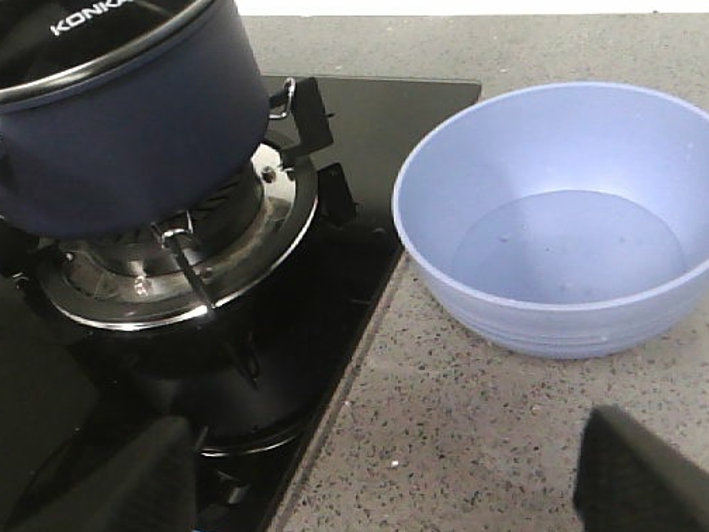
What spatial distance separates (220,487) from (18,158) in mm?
170

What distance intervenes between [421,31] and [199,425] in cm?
37.4

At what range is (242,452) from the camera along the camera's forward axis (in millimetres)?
319

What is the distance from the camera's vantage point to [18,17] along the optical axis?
1.071 ft

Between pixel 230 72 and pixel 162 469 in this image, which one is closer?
pixel 162 469

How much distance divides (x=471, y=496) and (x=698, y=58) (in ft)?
1.116

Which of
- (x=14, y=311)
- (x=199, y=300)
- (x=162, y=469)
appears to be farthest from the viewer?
(x=14, y=311)

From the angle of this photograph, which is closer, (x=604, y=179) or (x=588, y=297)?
(x=588, y=297)

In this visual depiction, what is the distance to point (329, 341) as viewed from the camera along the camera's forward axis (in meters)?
0.354

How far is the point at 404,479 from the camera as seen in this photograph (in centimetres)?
29.3

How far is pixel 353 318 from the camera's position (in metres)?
0.362

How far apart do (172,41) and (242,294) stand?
13.9cm

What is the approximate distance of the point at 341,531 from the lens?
0.284 metres

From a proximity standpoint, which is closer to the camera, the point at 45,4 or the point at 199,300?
the point at 45,4

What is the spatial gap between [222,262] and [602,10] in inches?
13.96

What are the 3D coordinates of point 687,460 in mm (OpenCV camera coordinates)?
(44, 26, 89)

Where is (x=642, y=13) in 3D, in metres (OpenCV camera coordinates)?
(0.214, -0.188, 0.507)

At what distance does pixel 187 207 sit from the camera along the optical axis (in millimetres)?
351

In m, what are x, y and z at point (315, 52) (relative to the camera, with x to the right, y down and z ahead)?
(-0.032, -0.177, 0.579)

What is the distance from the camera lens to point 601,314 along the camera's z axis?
0.245 metres

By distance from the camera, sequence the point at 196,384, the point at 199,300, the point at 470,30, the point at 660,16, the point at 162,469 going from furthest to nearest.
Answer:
the point at 470,30 > the point at 660,16 > the point at 199,300 > the point at 196,384 > the point at 162,469

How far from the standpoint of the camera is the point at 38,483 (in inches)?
13.08

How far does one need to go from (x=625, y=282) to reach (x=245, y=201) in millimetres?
214
